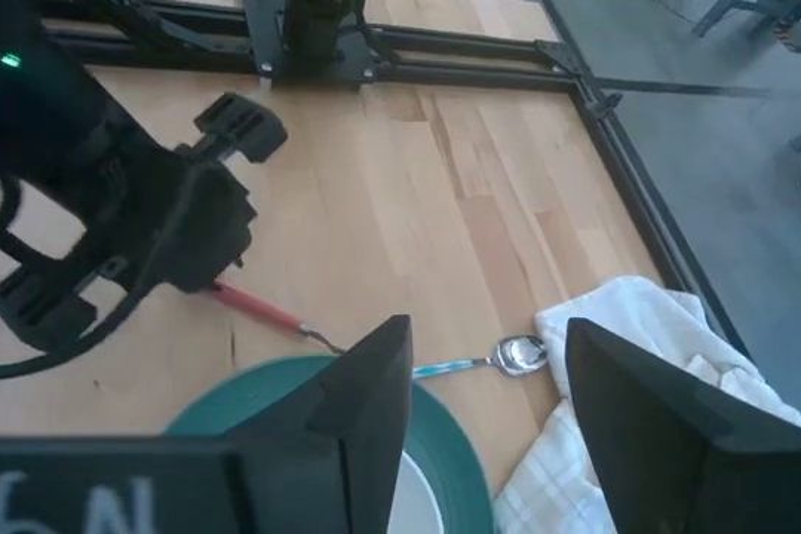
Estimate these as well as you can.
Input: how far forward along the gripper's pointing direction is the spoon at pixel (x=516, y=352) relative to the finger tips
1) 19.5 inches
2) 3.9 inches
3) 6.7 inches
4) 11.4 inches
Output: 4
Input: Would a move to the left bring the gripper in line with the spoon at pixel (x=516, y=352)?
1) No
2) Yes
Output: 1
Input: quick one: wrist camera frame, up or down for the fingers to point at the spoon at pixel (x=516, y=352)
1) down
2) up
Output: 1
